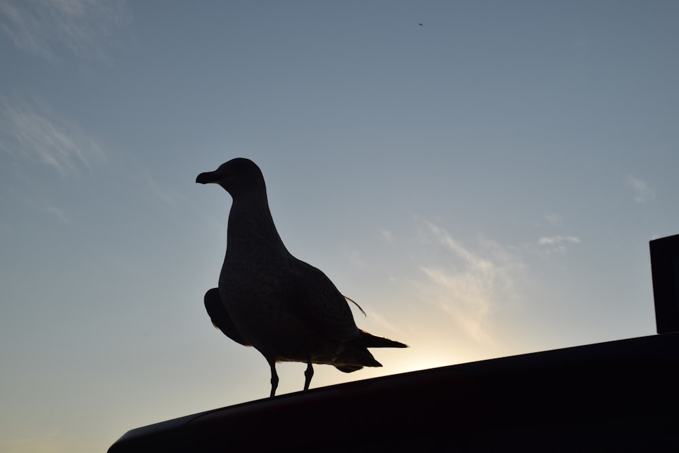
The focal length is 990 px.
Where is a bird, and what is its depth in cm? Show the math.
Location: (279, 290)
Opposite edges: (204, 174), (344, 371)
Span in pixels = sqrt((344 - 204)**2 + (371 - 174)**2) = 242 px
Real span ~ 43.0 cm
Depth = focal length * real span / span in pixels = 990 * 43.0 / 242 = 175.9 cm
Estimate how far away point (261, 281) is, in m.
1.691
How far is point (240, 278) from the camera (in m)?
1.699
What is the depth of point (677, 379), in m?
0.876
